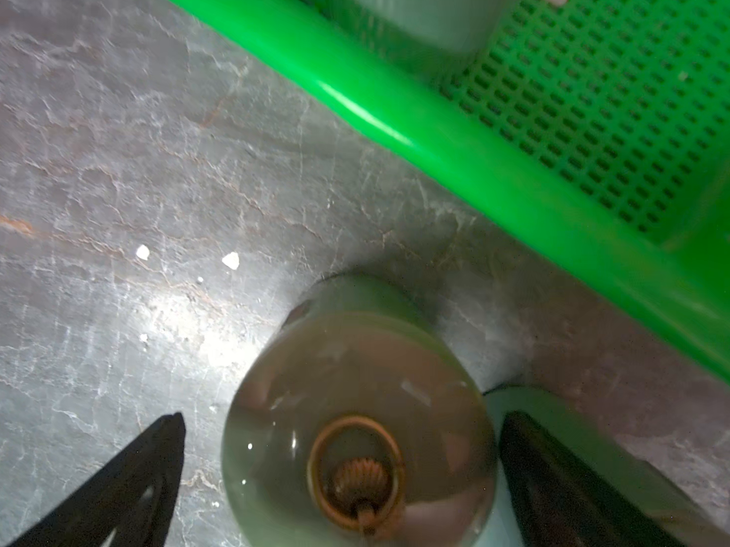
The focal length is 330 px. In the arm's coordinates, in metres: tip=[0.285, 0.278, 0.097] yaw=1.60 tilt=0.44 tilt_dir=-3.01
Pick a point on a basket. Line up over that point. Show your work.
Basket: pixel (625, 133)
Spot straight below the gripper: (338, 436)
Offset right in the picture ≈ 0.136 m
Offset up in the picture ≈ 0.101 m
Picture right, in the arm's axes = (cos(yaw), sin(yaw)) = (cos(1.60), sin(1.60)) = (-0.029, 1.000)
Picture up, in the arm's axes = (-sin(yaw), cos(yaw)) = (-1.000, -0.029)
Move = offset right * picture right + offset up * picture up = 0.136 * (-0.029, 1.000) + 0.101 * (-1.000, -0.029) = (-0.105, 0.133) m
New position = tip + move = (0.285, 0.278) + (-0.105, 0.133) = (0.180, 0.411) m
Length of the move = sqrt((-0.105)^2 + 0.133^2) = 0.169 m
Lined up before moving (within 0.02 m)? 0.169 >= 0.02, so no
